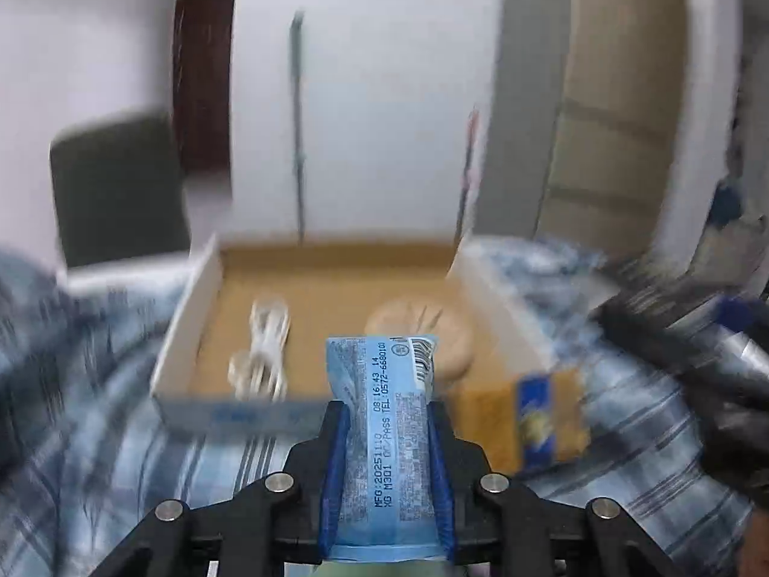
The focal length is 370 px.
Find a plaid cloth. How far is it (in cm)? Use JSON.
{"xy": [89, 441], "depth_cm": 15.5}
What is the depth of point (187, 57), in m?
2.737
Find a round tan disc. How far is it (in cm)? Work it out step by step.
Location: (404, 315)
Edge pixels: (384, 304), (471, 362)
Apparent size = sqrt((471 - 384)**2 + (362 - 304)**2) = 105 px
Real size ~ 8.2 cm
Depth = focal length * real size / apparent size = 370 * 8.2 / 105 = 28.9 cm
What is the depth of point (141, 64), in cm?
215.4
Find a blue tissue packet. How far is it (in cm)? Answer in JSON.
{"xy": [384, 466], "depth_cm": 10.7}
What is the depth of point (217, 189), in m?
3.234
